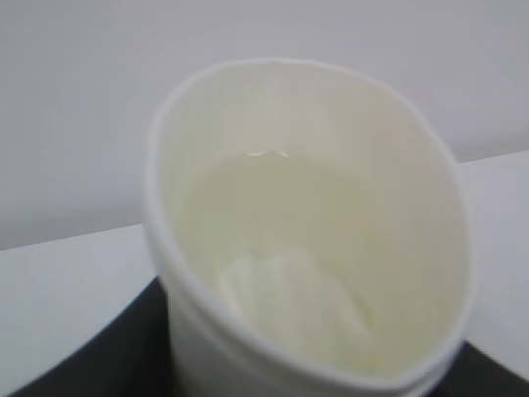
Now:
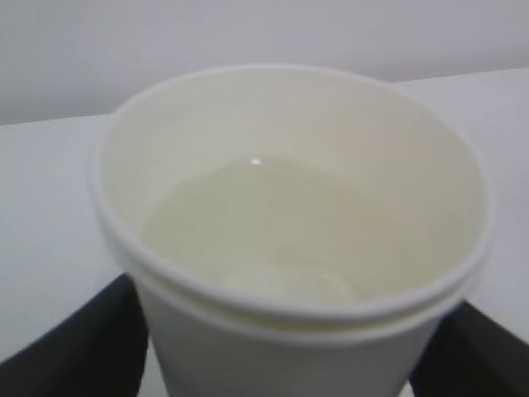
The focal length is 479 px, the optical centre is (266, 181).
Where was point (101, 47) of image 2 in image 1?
[121, 172]
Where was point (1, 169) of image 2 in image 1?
[34, 306]
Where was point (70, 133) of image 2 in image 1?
[94, 259]
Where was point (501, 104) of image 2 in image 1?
[492, 208]
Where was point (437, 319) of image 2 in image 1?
on the gripper
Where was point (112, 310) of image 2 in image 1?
on the gripper
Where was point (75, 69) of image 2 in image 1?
[97, 192]
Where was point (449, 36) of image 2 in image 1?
[442, 135]
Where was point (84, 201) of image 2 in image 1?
hidden
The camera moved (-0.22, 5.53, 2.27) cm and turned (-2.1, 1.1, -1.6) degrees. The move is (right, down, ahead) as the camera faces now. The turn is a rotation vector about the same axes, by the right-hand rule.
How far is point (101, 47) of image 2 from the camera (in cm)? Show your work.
Same point in image 1: (121, 172)
Lens distortion: small
Corrected for the turn = (121, 172) rotated by (2.1, -1.1, 1.6) degrees = (111, 150)
Disparity in y = 150 - 47 = 103 px
Pixels from centre = 150 - 181 = -31 px
Depth = (focal length * move down - pixels from centre * move ahead) / disparity = (479 * 5.53 - (-31) * 2.27) / 103 = (2648.87 - (-70.37)) / 103 = 2719.24 / 103 = 26.4 cm
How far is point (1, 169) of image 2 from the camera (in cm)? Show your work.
Same point in image 1: (34, 306)
Lens distortion: small
Corrected for the turn = (34, 306) rotated by (2.1, -1.1, 1.6) degrees = (21, 282)
Disparity in y = 282 - 169 = 113 px
Pixels from centre = 282 - 181 = 101 px
Depth = (focal length * move down - pixels from centre * move ahead) / disparity = (479 * 5.53 - 101 * 2.27) / 113 = (2648.87 - 229.27) / 113 = 2419.6 / 113 = 21.4 cm
